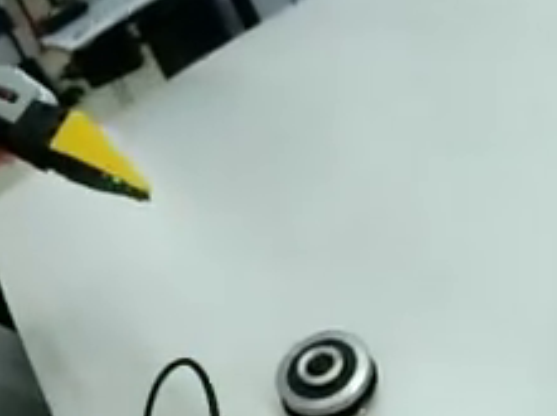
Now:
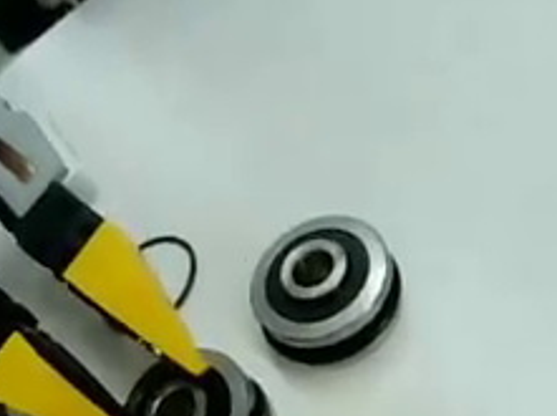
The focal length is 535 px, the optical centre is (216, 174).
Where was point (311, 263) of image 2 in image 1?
[319, 361]
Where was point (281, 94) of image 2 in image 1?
[297, 229]
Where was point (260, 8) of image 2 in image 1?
[282, 149]
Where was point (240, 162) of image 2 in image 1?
[264, 282]
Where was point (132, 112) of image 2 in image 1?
[171, 228]
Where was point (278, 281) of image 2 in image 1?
[294, 371]
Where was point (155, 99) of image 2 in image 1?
[191, 219]
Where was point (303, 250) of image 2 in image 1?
[314, 353]
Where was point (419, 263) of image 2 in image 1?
[392, 364]
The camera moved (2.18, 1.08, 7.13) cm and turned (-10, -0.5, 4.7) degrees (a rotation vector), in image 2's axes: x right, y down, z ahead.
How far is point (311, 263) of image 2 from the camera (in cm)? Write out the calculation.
Match in image 1: (319, 361)
Lens distortion: too large to triangulate
Depth by eye ≈ 14.9 cm
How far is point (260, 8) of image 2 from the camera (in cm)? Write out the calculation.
Match in image 1: (282, 149)
Lens distortion: too large to triangulate
Depth by eye ≈ 32.9 cm
